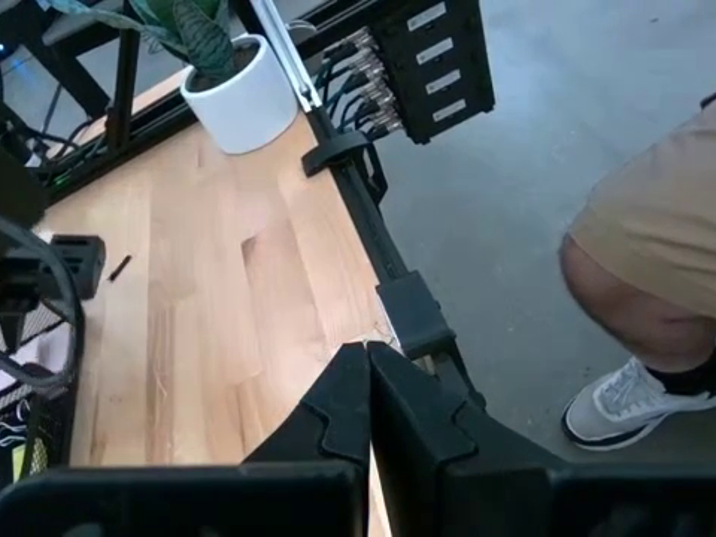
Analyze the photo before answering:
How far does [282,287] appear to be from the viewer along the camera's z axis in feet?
1.15

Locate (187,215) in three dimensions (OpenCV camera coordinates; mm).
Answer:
(-166, -51, 456)

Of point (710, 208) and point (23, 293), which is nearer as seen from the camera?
point (23, 293)

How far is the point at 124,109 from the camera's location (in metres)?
0.54

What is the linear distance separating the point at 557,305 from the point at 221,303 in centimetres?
95.8

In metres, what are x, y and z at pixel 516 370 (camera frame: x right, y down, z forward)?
(0.344, 0.223, 1.081)

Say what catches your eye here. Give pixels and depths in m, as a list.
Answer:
- plant [239,90]: 0.443 m

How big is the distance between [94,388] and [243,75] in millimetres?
300

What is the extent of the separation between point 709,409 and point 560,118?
905 mm

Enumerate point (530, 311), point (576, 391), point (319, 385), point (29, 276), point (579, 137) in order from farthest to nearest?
point (579, 137)
point (530, 311)
point (576, 391)
point (29, 276)
point (319, 385)

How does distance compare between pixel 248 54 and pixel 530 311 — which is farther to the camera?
pixel 530 311

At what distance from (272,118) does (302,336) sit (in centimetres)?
25.3

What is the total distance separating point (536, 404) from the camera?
3.361 ft

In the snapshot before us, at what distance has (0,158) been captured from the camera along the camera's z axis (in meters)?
0.21

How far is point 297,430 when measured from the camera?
0.216ft

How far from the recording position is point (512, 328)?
1.14 metres

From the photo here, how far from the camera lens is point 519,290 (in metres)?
1.19

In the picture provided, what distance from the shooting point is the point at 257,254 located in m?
0.38
